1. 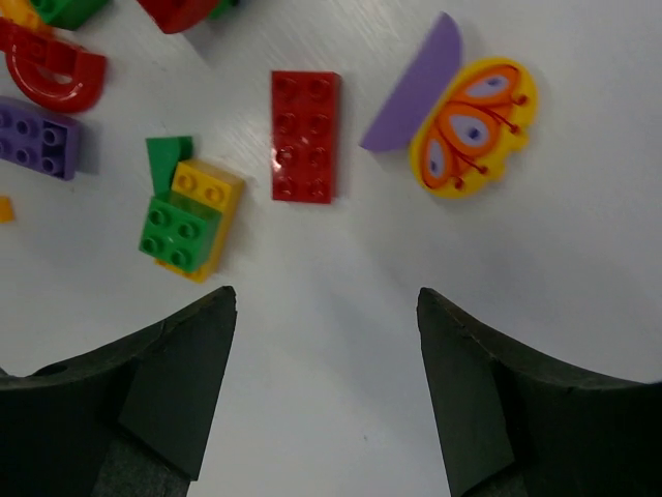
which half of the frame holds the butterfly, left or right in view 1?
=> right
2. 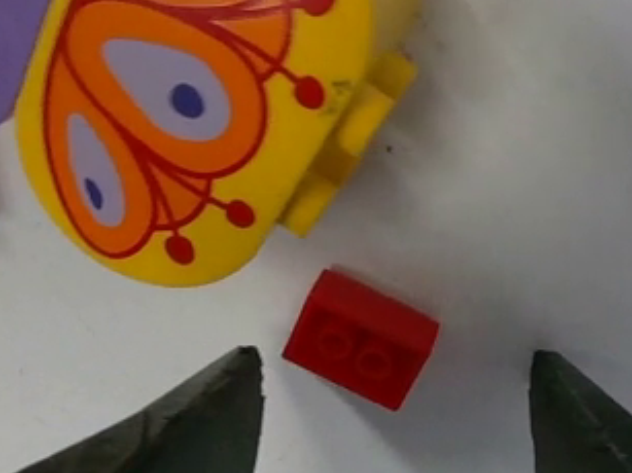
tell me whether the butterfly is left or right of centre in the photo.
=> left
